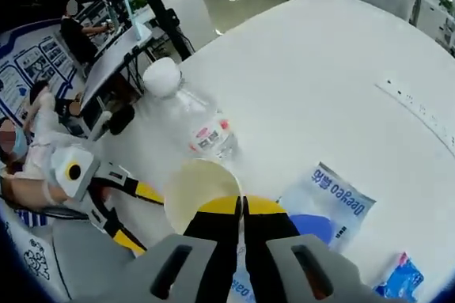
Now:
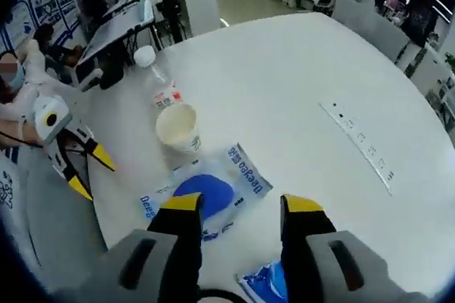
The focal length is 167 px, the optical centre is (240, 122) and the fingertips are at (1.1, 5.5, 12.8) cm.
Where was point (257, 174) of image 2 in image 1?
[356, 194]
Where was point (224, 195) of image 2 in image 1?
[322, 231]
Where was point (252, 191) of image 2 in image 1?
[353, 214]
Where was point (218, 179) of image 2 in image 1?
[311, 215]
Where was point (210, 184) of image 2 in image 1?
[304, 226]
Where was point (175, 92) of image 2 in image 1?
[222, 119]
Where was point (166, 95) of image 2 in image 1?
[211, 129]
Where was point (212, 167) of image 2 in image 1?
[298, 203]
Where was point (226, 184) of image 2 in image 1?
[321, 218]
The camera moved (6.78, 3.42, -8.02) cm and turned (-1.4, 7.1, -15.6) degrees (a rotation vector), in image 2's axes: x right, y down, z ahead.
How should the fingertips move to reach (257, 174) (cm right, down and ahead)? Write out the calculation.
Match in image 1: (356, 194)
Lens distortion: too large to triangulate
Depth ~ 24.9 cm
Right of the camera ~ 2.6 cm
Down from the camera ~ 8.1 cm
Offset = (right, down, depth) - fingertips = (2.6, 8.1, 24.9) - (1.1, 5.5, 12.8) = (1.5, 2.6, 12.1) cm
If I closed now, would that point be between the fingertips? no
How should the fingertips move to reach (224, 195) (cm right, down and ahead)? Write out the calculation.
Match in image 1: (322, 231)
Lens distortion: too large to triangulate
Depth ~ 24.5 cm
Right of the camera ~ -2.6 cm
Down from the camera ~ 11.6 cm
Offset = (right, down, depth) - fingertips = (-2.6, 11.6, 24.5) - (1.1, 5.5, 12.8) = (-3.7, 6.1, 11.7) cm
If I closed now, would that point be between the fingertips? no
